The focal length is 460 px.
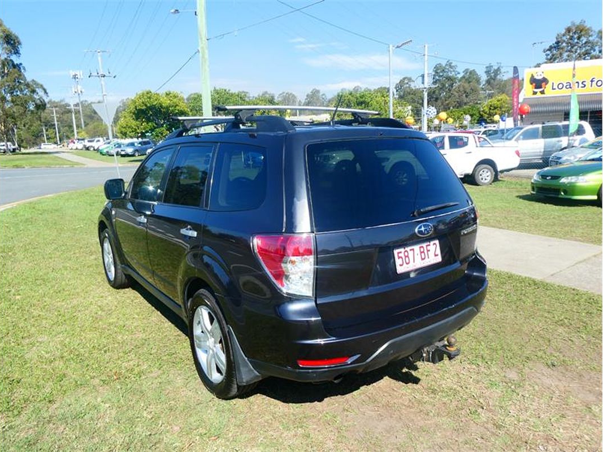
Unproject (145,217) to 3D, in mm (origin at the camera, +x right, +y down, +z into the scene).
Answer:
(-1368, -72, 4038)

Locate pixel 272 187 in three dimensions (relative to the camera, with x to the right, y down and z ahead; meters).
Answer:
(-0.16, -0.22, 2.59)

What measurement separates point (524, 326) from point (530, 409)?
125cm

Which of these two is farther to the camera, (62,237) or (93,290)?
(62,237)

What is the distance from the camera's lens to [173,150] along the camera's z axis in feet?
12.9

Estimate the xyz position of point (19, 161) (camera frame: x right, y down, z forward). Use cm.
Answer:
(-2541, -578, 4148)

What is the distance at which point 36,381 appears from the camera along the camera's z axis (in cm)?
336

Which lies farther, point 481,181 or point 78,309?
point 481,181

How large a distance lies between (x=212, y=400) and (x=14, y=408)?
1308mm

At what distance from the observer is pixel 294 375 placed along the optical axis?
2.51 metres

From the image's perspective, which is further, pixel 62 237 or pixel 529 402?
pixel 62 237

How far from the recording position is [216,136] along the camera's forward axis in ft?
10.9

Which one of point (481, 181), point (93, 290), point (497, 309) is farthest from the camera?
point (481, 181)

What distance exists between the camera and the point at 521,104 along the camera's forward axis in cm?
3442

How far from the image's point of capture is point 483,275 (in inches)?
130

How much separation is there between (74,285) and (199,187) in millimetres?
3168

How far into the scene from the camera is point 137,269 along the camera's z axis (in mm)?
4495

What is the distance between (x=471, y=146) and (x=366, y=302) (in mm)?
13003

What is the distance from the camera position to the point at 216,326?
2.98 metres

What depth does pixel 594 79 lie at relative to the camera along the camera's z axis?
33.8 meters

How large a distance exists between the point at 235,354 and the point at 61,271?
4.37 meters

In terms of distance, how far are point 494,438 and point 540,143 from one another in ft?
57.0

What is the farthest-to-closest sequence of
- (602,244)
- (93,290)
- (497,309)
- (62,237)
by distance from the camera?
(62,237)
(602,244)
(93,290)
(497,309)
